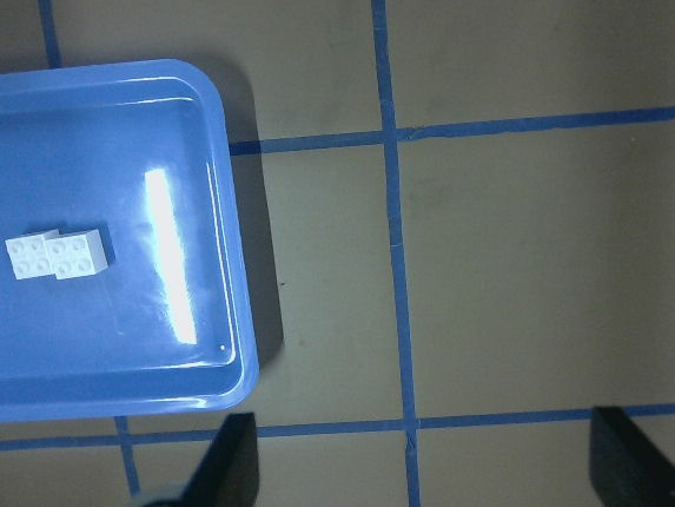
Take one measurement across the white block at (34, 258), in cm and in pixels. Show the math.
Actual size ≈ 3.4 cm
Edges: (31, 234), (38, 277)
Apparent size = sqrt((38 - 31)^2 + (277 - 234)^2) = 44 px
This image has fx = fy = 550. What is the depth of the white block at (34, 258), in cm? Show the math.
Distance from the camera = focal length * actual size / apparent size = 550 * 3.4 / 44 = 42.5 cm
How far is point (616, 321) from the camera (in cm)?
43.3
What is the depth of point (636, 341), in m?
0.436
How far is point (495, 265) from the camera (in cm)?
42.6
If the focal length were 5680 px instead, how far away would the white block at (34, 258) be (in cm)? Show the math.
Distance from the camera = focal length * actual size / apparent size = 5680 * 3.4 / 44 = 438.9 cm
